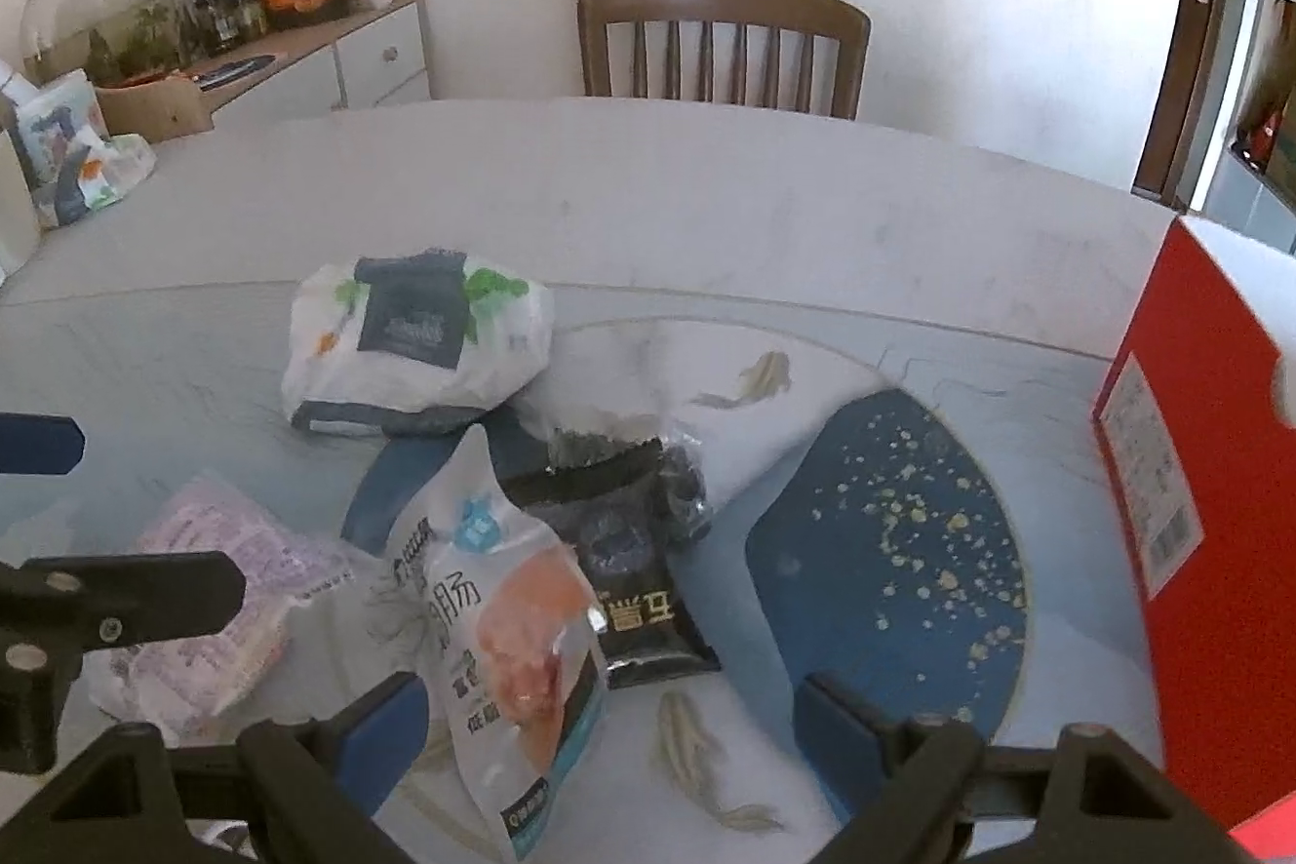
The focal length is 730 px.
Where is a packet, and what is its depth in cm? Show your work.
Pixel: (606, 511)
Endpoints: (584, 466), (639, 683)
Span in the image = √((639 - 584)² + (683 - 466)²) = 224 px
Physical span ≈ 6.4 cm
Depth = focal length · physical span / span in the image = 730 · 6.4 / 224 = 20.9 cm
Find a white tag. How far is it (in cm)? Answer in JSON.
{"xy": [1153, 480], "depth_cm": 21.9}
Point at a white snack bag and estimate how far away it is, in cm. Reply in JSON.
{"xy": [421, 343], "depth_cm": 27.8}
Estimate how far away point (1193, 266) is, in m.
0.190
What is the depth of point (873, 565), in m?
0.236
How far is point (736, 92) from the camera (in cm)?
103.0
